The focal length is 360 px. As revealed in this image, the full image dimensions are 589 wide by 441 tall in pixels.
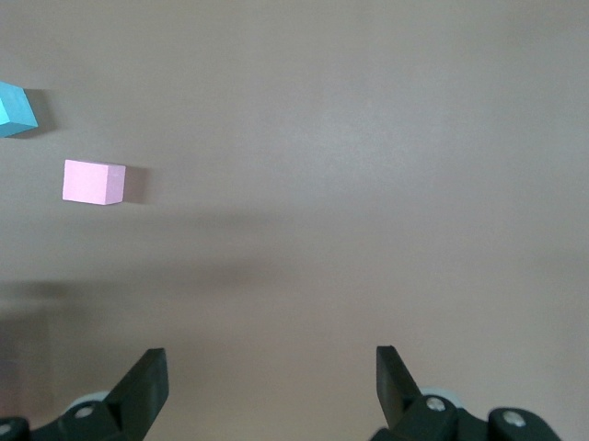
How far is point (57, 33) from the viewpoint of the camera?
540 millimetres

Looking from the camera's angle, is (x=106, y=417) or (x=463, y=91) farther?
(x=463, y=91)

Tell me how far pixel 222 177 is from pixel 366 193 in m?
0.236

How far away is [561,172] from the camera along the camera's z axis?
58.3 cm

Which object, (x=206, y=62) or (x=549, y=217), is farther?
(x=549, y=217)

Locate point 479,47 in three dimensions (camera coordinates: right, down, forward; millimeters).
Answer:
(289, -276, 556)

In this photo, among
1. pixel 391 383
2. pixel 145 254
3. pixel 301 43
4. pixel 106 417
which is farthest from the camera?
pixel 145 254

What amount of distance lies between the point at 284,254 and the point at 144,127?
303 mm

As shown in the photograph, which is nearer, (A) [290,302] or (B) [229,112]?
(B) [229,112]

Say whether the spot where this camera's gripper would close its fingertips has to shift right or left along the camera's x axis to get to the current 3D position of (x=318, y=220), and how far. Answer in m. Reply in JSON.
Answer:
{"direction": "right", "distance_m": 0.047}

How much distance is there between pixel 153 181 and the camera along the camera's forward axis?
0.573m

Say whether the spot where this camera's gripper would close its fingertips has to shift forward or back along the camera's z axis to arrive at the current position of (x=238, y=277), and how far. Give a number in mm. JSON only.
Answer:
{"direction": "forward", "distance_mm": 434}

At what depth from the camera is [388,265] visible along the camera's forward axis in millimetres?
600

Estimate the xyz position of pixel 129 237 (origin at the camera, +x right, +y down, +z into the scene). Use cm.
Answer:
(-27.6, 2.6, 58.5)

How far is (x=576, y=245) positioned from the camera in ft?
1.971

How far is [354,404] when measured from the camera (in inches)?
24.90

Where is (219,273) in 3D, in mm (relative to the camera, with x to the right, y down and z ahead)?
(-129, 86, 596)

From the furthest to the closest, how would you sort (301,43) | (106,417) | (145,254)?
(145,254)
(301,43)
(106,417)

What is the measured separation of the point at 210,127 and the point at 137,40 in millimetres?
170

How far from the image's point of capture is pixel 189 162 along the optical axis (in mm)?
570

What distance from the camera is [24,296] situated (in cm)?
59.6

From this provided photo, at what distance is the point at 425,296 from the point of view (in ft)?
1.996

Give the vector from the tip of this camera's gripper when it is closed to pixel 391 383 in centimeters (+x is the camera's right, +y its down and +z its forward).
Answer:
(4.4, -0.3, -3.9)

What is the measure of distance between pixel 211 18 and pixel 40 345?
24.21 inches

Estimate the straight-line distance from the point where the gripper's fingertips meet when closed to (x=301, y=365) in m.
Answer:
0.496

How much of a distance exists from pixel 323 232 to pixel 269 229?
0.090m

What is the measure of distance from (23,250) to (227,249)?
33.9 cm
